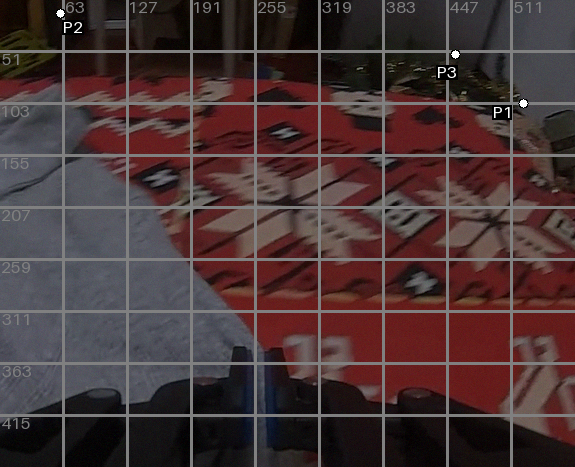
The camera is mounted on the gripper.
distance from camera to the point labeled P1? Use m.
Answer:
1.395 meters, roughly.
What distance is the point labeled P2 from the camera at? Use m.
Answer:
Looks like 1.319 meters.
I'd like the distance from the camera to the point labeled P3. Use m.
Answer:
The depth is 1.490 meters.
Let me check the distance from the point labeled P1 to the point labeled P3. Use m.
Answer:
Around 0.291 meters.
